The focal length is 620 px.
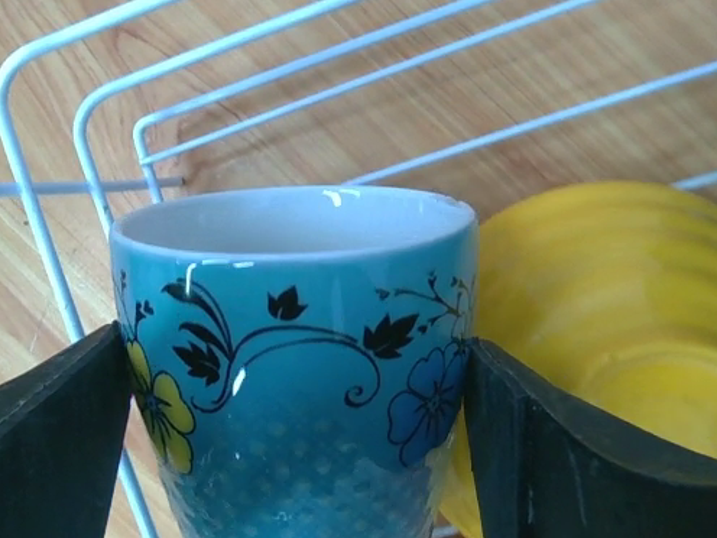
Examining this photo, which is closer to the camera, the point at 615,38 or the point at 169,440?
the point at 169,440

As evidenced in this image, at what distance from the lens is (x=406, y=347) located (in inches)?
4.44

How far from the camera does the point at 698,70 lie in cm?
19.5

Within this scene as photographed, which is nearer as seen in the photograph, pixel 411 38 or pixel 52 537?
pixel 52 537

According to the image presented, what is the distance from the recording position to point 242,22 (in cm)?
21.6

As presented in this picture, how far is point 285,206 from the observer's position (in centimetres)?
15.8

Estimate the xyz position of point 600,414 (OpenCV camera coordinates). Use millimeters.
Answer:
(37, 22, 96)

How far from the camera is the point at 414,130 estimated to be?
0.710 ft

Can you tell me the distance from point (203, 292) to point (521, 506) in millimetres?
62

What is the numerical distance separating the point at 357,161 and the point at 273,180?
3.1 centimetres

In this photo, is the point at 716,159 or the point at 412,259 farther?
the point at 716,159

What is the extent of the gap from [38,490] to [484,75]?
0.181 metres

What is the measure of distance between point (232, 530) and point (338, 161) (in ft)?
0.439

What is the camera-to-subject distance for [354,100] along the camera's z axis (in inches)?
8.52

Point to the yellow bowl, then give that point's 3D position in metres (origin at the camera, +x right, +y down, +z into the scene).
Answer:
[642, 331], at (0.066, 0.015, 0.147)

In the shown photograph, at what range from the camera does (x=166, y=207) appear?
0.145 metres

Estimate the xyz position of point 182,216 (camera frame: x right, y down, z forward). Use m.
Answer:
(-0.042, -0.013, 0.147)

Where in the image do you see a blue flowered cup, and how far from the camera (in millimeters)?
[295,275], 101 millimeters

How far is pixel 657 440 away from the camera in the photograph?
87 mm
